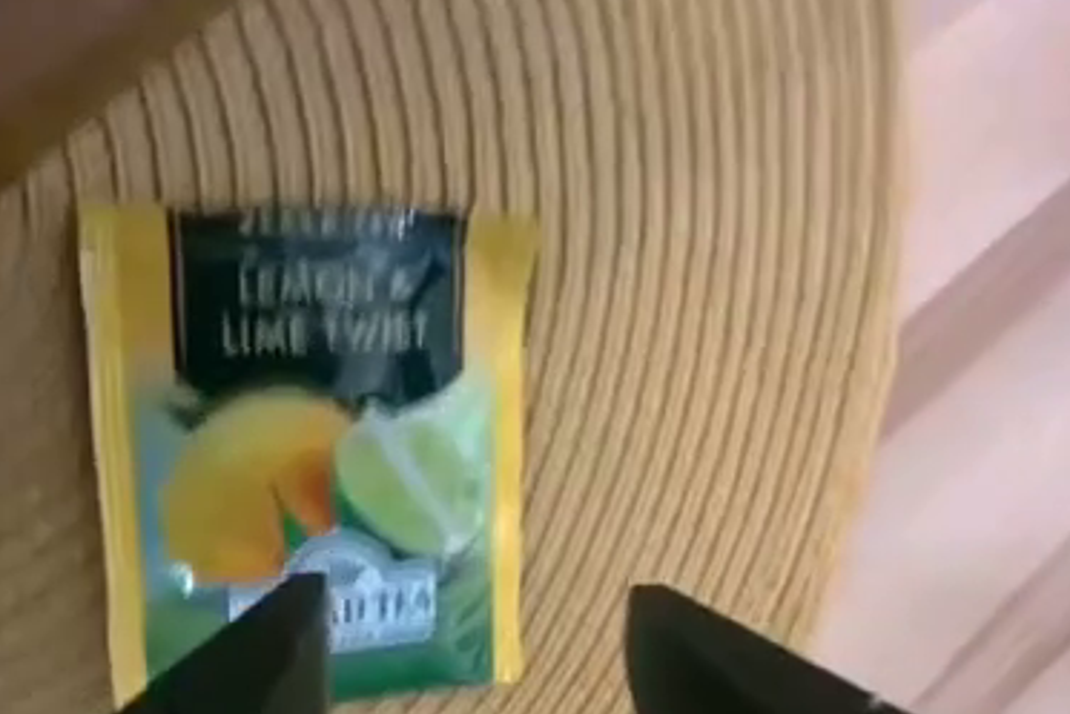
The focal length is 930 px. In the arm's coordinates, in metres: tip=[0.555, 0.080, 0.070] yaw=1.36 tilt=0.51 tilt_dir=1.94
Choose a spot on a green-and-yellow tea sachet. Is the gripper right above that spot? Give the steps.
Green-and-yellow tea sachet: pixel (314, 451)
Spot straight below the gripper: (365, 564)
Gap right in the image: about -0.009 m
Gap up in the image: about 0.019 m
Image right, in the arm's axes = (cos(yaw), sin(yaw)) = (cos(1.36), sin(1.36)) = (0.209, 0.978)
Image up, in the arm's axes = (-sin(yaw), cos(yaw)) = (-0.978, 0.209)
Move = gap right * image right + gap up * image up = -0.009 * (0.209, 0.978) + 0.019 * (-0.978, 0.209) = (-0.020, -0.005) m
Goal = tip + move = (0.555, 0.080) + (-0.020, -0.005) = (0.535, 0.075) m
Distance to move = sqrt((-0.020)^2 + (-0.005)^2) = 0.021 m
Lined up (within 0.02 m)? 0.021 >= 0.02, so no
